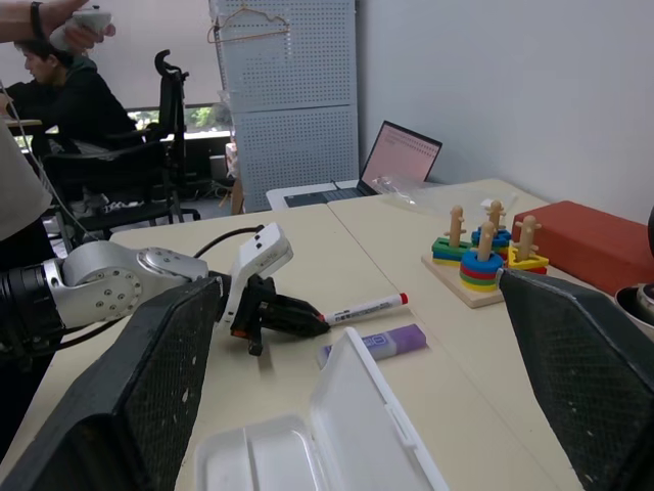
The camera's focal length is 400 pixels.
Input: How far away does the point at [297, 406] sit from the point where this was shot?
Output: Measured from the camera, the point at [297, 406] is 35cm away.
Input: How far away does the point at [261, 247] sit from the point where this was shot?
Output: Measured from the camera, the point at [261, 247] is 38cm away.
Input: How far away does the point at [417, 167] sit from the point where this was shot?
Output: Measured from the camera, the point at [417, 167] is 109cm away.
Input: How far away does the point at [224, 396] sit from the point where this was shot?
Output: Measured from the camera, the point at [224, 396] is 36cm away.
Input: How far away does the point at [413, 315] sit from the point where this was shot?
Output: Measured from the camera, the point at [413, 315] is 46cm away.
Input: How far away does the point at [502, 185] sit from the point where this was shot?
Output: Measured from the camera, the point at [502, 185] is 85cm away.
